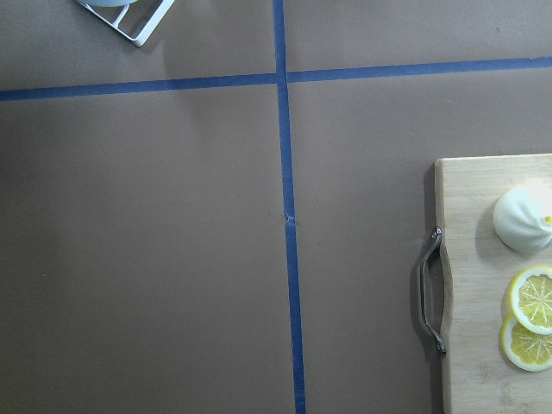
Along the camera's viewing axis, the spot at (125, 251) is 38.8 centimeters out.
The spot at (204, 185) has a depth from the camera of 38.6 centimeters.
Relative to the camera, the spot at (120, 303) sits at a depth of 38.8 centimeters.
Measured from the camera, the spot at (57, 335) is 39.0 centimeters away.
